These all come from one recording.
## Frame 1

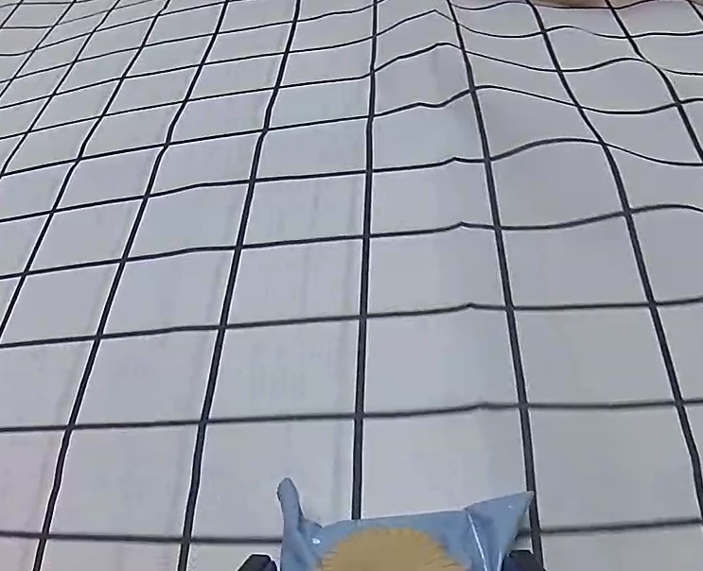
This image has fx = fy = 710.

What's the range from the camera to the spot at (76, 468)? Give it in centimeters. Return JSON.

{"result_cm": 20.4}

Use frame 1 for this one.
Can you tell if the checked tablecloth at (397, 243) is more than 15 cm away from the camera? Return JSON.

{"result": true}

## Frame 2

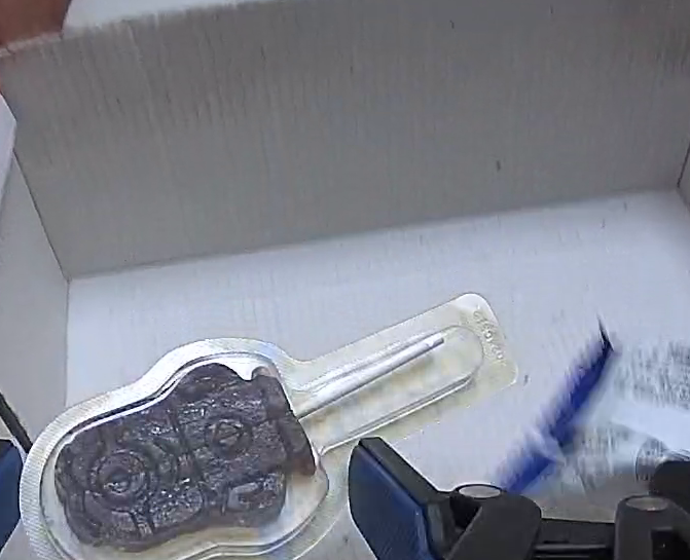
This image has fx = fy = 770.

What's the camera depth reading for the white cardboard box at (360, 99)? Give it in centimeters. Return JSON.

{"result_cm": 27.0}

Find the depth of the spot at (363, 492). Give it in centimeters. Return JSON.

{"result_cm": 13.5}

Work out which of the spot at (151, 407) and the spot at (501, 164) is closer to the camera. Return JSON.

{"result": "spot at (151, 407)"}

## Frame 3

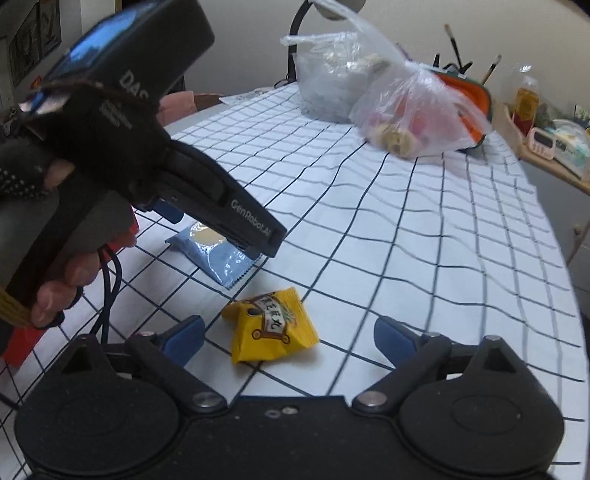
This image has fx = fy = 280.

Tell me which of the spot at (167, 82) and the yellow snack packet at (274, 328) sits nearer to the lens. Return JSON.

{"result": "spot at (167, 82)"}

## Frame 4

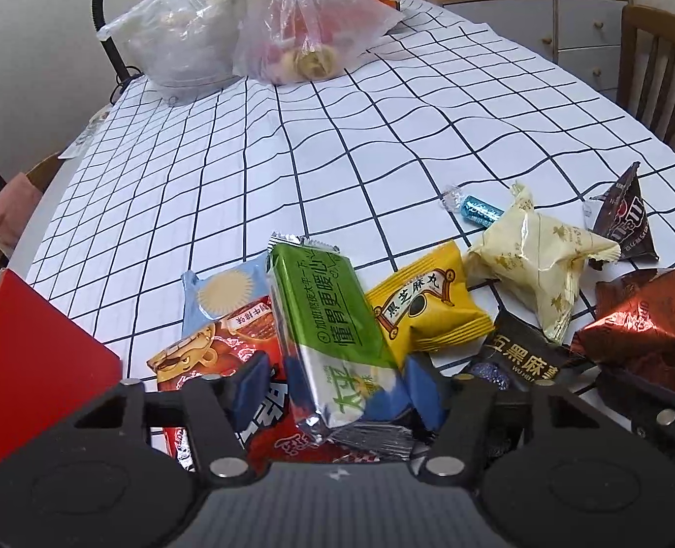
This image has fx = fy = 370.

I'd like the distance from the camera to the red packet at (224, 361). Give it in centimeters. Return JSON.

{"result_cm": 17.1}

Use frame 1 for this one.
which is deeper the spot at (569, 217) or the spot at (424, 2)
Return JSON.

{"result": "spot at (424, 2)"}

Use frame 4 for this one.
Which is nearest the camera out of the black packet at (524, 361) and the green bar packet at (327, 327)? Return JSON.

{"result": "black packet"}

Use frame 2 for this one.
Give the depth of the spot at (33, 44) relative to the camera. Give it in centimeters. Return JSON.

{"result_cm": 22.7}

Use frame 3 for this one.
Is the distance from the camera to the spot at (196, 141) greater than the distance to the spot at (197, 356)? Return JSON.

{"result": true}

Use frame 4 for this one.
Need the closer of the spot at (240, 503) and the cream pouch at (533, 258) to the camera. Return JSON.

{"result": "spot at (240, 503)"}

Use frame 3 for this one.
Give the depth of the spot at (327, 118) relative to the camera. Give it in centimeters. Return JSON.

{"result_cm": 55.3}

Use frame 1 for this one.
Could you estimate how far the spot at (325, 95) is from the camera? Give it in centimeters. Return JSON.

{"result_cm": 32.6}

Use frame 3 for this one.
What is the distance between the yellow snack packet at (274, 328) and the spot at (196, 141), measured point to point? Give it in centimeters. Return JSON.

{"result_cm": 42.9}

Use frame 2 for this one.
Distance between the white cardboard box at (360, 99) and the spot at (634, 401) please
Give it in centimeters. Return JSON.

{"result_cm": 14.7}

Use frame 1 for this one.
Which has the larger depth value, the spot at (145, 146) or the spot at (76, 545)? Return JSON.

{"result": "spot at (145, 146)"}

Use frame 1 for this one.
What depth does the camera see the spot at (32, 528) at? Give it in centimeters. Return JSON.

{"result_cm": 19.1}

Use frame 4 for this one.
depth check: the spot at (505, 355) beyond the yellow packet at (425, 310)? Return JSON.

{"result": false}

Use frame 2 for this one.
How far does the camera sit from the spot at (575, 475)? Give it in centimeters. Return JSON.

{"result_cm": 17.6}

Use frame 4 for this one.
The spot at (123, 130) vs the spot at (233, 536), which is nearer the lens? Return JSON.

{"result": "spot at (233, 536)"}

